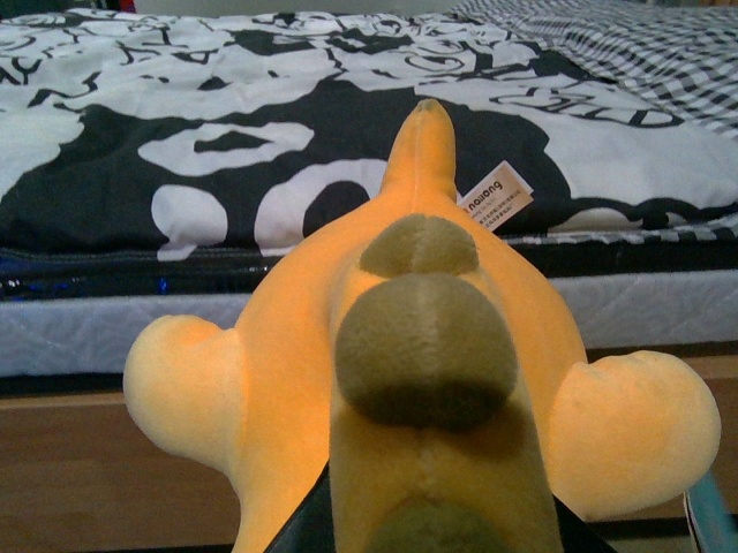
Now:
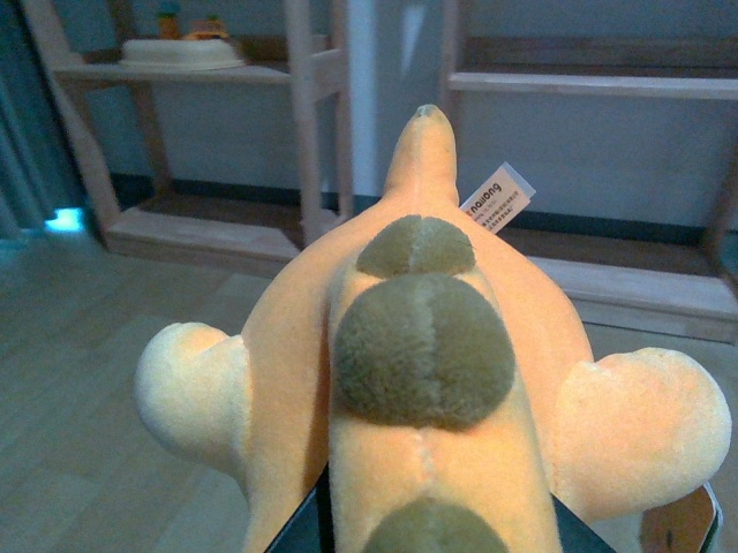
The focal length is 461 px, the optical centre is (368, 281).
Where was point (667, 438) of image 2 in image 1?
moved
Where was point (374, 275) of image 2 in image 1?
moved
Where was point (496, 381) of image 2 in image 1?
moved
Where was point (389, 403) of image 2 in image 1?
moved
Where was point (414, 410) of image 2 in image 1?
moved
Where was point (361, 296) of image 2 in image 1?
moved
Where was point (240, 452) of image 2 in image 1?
moved
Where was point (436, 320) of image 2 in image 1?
moved
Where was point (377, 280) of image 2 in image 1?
moved
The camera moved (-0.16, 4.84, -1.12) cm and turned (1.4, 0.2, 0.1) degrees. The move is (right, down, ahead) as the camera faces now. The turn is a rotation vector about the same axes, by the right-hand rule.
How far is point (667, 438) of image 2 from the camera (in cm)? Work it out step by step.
In image 1: it moved, so can't triangulate
Estimated depth ≈ 11.7 cm
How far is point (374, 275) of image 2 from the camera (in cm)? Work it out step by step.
In image 1: it moved, so can't triangulate
Estimated depth ≈ 7.7 cm
